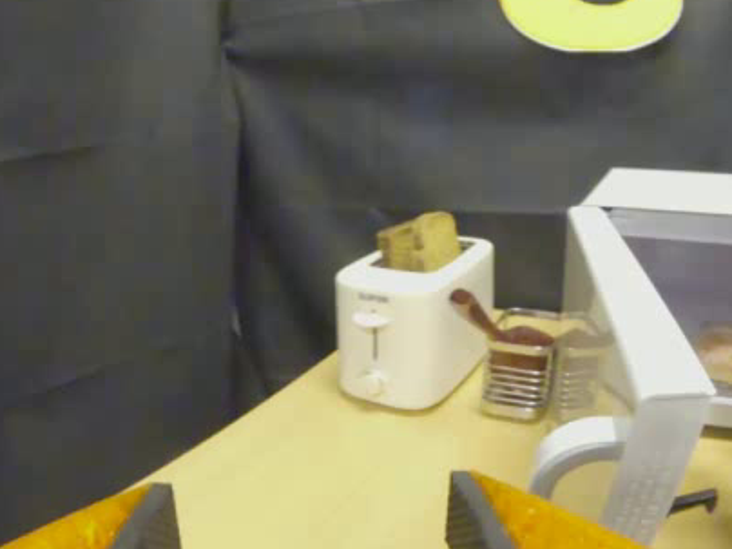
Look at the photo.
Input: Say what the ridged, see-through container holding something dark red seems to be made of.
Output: It seems to be made of clear glass or plastic.
Input: the depth at the microwave oven at pixel (689, 292), in millimetres? Roughly is fine.
Output: The microwave oven at pixel (689, 292) is at a depth of 487 millimetres.
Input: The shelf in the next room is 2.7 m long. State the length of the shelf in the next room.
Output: 2.7 m
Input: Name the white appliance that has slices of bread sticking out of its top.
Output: A toaster
Input: hey which is further back, the spot at pixel (336, 482) or the white toaster at pixel (410, 321)
Output: Of the spot at pixel (336, 482) and the white toaster at pixel (410, 321), the more distant from the viewpoint is the white toaster at pixel (410, 321).
Input: Distance of the spot at pixel (689, 124) from the lens, in millimetres? Roughly is fine.
Output: The distance from the camera to the spot at pixel (689, 124) is 794 millimetres.
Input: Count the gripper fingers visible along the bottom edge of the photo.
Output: Two
Input: I want to know how far the spot at pixel (303, 109) is from the camera. Use millimetres. Roughly is fine.
Output: The range from the camera to the spot at pixel (303, 109) is 997 millimetres.
